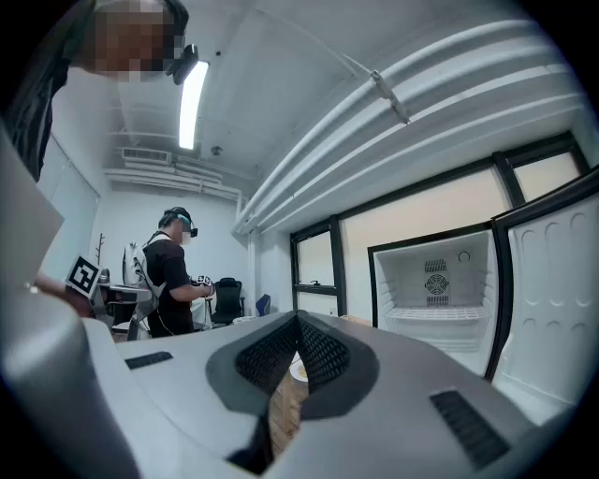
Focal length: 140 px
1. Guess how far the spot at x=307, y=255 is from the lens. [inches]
79.9 inches.
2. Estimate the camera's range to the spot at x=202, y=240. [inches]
89.7 inches.
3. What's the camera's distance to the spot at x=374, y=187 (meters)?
1.078 meters.
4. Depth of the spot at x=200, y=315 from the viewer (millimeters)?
1716 millimeters.
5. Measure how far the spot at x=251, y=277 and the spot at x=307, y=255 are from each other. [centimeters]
116.9 centimeters.
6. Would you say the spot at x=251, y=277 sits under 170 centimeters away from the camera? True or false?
False.
